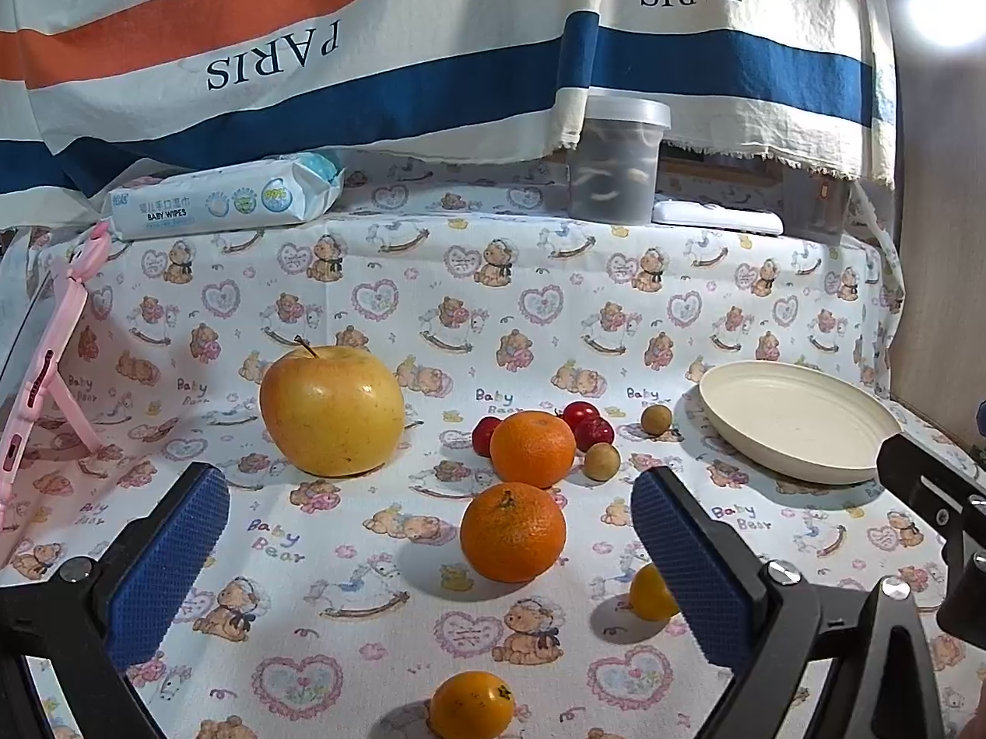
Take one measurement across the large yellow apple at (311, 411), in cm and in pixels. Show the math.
Physical span ≈ 8.6 cm
Edges: (261, 411), (403, 411)
Span in pixels = 403 − 261 = 142 px
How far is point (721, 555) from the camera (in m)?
0.066
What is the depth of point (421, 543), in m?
0.230
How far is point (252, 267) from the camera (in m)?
0.368
